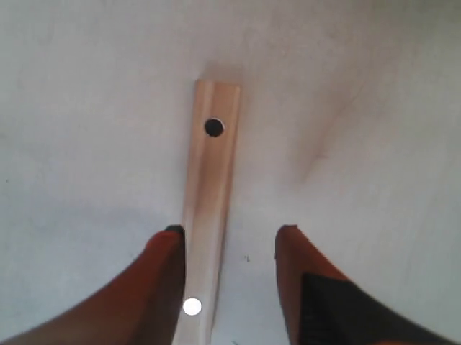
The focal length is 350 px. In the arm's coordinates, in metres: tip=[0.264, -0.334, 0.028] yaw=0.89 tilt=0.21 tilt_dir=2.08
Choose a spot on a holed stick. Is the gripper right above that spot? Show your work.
Holed stick: pixel (212, 173)
Spot straight below the gripper: (227, 218)
Gap right in the picture ≈ -0.007 m
Gap up in the picture ≈ 0.020 m
Picture right, in the arm's axes = (cos(yaw), sin(yaw)) = (cos(0.89), sin(0.89)) = (0.629, 0.777)
Picture up, in the arm's axes = (-sin(yaw), cos(yaw)) = (-0.777, 0.629)
Move = gap right · picture right + gap up · picture up = -0.007 · (0.629, 0.777) + 0.020 · (-0.777, 0.629) = (-0.020, 0.007) m
Goal = tip + move = (0.264, -0.334) + (-0.020, 0.007) = (0.244, -0.327) m
Length of the move = √((-0.020)² + 0.007²) = 0.021 m
Lined up (within 0.02 m)? 0.021 ≥ 0.02, so no
